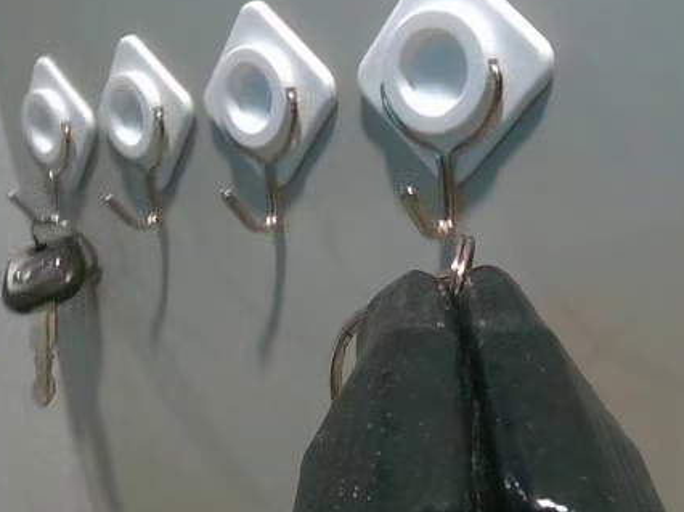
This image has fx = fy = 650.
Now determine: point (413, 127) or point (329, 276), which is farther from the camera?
Point (329, 276).
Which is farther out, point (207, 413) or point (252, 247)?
That would be point (207, 413).
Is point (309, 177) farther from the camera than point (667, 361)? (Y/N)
Y.
